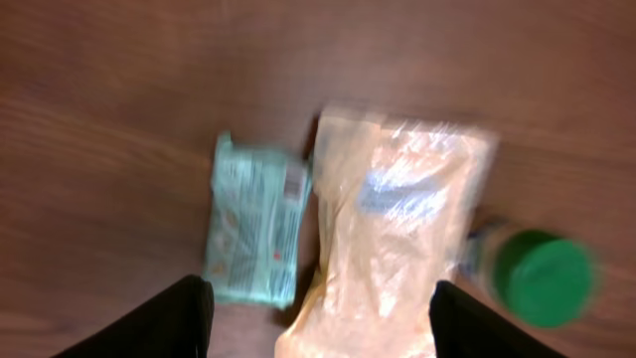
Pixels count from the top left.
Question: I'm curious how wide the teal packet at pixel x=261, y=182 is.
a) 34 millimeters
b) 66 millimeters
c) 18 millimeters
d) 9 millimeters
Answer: b

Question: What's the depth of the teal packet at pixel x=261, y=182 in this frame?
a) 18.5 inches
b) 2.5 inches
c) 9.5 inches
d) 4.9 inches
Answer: c

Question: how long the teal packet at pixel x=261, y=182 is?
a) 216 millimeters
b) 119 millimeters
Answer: b

